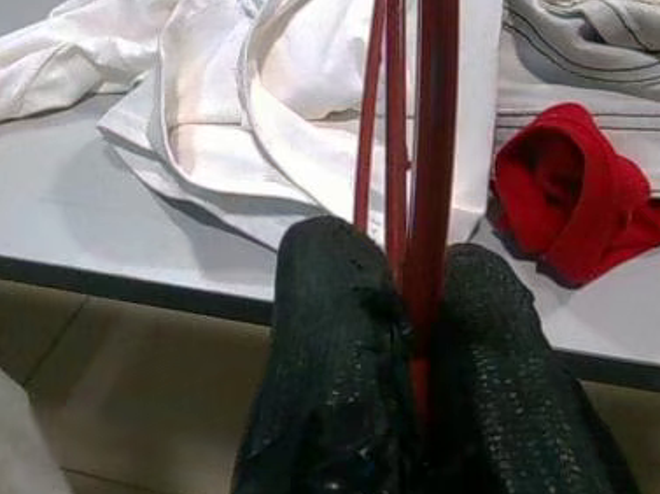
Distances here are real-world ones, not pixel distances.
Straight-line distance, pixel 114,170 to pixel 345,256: 295 millimetres.
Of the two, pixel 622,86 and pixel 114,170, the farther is pixel 114,170.
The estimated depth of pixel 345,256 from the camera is 78 millimetres.
